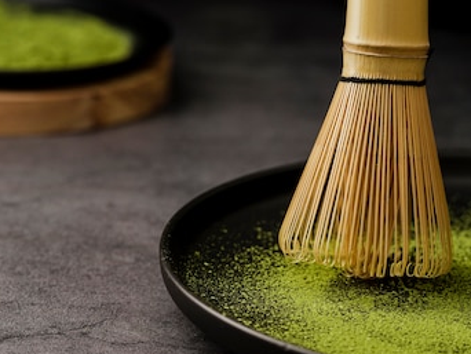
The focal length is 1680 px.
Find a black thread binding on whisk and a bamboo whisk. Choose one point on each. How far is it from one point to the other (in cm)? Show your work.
Black thread binding on whisk: pixel (382, 80), depth ≈ 55.9 cm
Bamboo whisk: pixel (378, 139), depth ≈ 55.9 cm
Gap in the image plane ≈ 2.0 cm
Depth gap = 55.9 - 55.9 = 0.0 cm
Distance = √(gap in the image plane² + depth gap²) = √(2.0² + 0.0²) = 2.0 cm
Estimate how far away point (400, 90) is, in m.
0.560
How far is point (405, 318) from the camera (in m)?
0.551
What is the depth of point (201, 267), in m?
0.587
